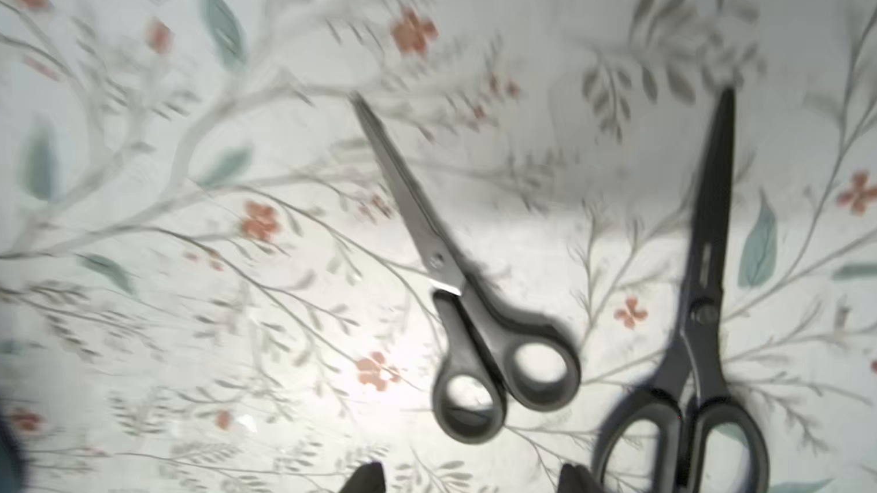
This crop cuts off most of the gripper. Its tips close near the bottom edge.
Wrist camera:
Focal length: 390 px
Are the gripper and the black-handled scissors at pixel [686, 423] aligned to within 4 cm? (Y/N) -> N.
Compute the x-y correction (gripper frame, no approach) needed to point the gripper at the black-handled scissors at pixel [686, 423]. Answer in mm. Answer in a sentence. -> The sideways and vertical offset from the gripper's axis to the black-handled scissors at pixel [686, 423] is 84 mm to the right and 35 mm down.
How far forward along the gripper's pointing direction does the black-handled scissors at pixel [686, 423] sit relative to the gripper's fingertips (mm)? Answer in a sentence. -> The gripper's remaining advance to be level with the black-handled scissors at pixel [686, 423] is 51 mm.
